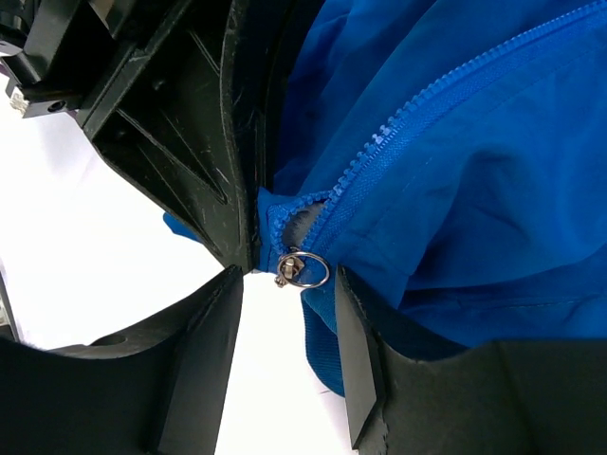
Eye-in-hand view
Sweeping your eyes across this photo in one direction, from which side, right or left, should you start so that the zipper teeth at (386, 133) is seen before the small metal zipper slider at (289, 267)?
Answer:
right
If x runs from the photo's left edge rightward, is the zipper teeth at (386, 133)'s x minus the small metal zipper slider at (289, 267)'s x positive?
Answer:
yes
Viewing this photo on a small screen that starts at the top and scrolls down, which of the zipper teeth at (386, 133) or the small metal zipper slider at (289, 267) comes into view last?
Answer:
the small metal zipper slider
